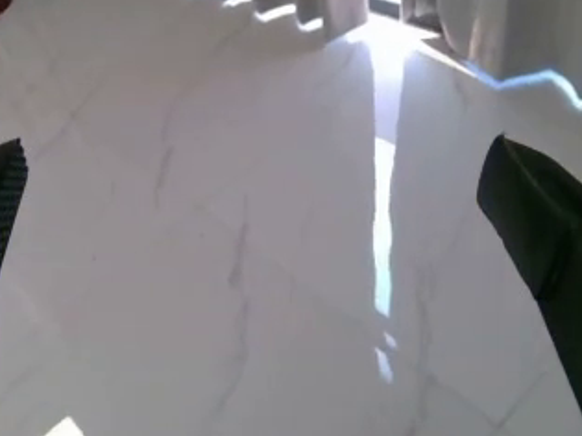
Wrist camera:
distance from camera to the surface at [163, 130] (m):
1.69
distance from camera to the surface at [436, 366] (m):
1.15
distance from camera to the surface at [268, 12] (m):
2.01
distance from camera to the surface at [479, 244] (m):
1.30
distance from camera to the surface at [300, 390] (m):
1.14
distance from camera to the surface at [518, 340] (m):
1.16
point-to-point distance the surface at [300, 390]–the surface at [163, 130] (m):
0.88
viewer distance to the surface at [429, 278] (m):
1.27
